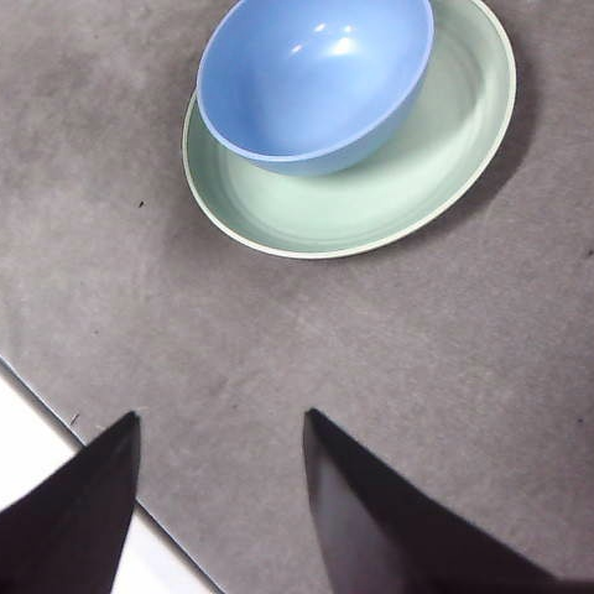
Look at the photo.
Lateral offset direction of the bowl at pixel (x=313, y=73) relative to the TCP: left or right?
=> Right
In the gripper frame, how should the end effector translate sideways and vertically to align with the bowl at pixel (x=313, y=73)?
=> Right: 62 millimetres and up: 75 millimetres
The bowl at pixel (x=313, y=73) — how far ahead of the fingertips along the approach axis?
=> 293 millimetres
